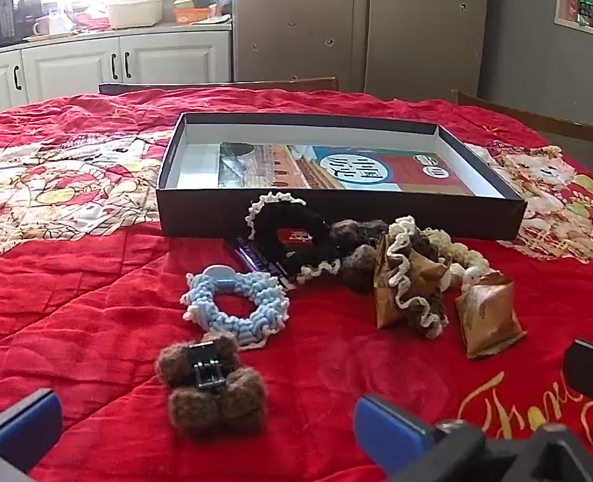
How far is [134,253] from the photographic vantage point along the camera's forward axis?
1.101 feet

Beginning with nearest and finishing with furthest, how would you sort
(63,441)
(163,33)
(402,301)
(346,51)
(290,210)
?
1. (63,441)
2. (402,301)
3. (290,210)
4. (346,51)
5. (163,33)

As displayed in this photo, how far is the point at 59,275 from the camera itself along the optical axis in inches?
11.94

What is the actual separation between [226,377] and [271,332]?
0.179 feet

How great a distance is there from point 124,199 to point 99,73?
165.3 centimetres

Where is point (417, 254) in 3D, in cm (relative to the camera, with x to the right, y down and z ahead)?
(8.0, 0.8, 29.8)

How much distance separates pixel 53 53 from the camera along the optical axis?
166.8 centimetres

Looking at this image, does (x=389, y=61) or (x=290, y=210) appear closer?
(x=290, y=210)

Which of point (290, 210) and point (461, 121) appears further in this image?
point (461, 121)

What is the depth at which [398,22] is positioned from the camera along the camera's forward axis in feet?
4.862

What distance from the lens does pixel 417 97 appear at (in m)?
1.619

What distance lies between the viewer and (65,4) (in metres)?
1.791

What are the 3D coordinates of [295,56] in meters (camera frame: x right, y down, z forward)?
(0.016, -0.635, 1.512)

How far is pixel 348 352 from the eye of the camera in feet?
0.850

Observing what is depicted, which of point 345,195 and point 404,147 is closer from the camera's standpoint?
point 345,195

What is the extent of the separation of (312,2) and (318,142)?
1.113 meters

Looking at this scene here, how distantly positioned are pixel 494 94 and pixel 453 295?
1.588 metres

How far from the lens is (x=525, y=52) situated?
140.5cm

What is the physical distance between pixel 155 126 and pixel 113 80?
1408mm

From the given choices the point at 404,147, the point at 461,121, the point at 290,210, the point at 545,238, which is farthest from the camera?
the point at 461,121

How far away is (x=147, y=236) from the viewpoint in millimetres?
355

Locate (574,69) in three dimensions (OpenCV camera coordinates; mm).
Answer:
(882, -538, 1181)

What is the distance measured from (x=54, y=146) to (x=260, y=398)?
0.480 m
